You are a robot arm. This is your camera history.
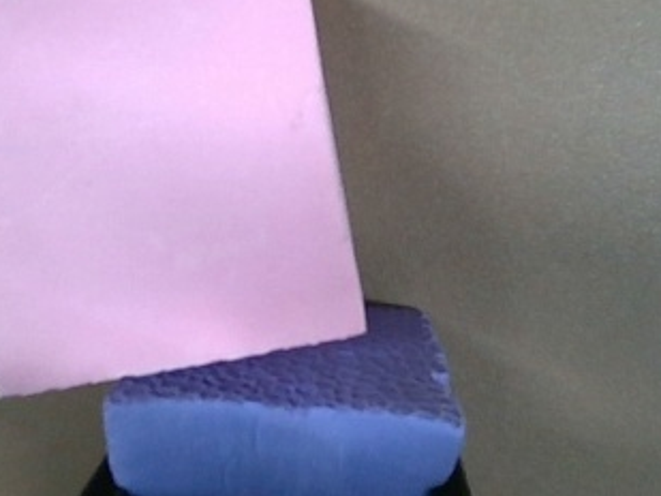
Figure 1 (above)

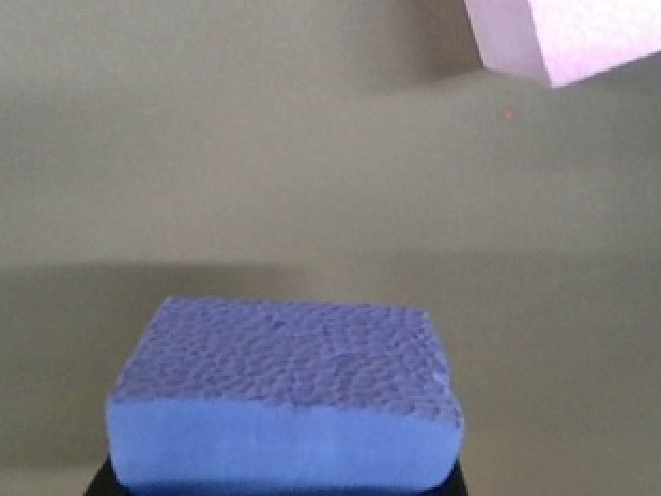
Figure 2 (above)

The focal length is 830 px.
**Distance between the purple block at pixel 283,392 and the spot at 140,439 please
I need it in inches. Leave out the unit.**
0.9

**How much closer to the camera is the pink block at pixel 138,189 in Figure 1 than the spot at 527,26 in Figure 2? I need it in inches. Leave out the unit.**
2.9

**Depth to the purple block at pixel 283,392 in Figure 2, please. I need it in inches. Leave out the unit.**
5.4

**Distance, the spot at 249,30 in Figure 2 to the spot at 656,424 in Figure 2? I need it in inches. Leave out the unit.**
7.7

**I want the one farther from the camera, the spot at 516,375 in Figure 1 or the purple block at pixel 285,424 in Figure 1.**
spot at 516,375 in Figure 1

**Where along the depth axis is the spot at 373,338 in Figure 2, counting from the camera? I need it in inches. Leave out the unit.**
6.5

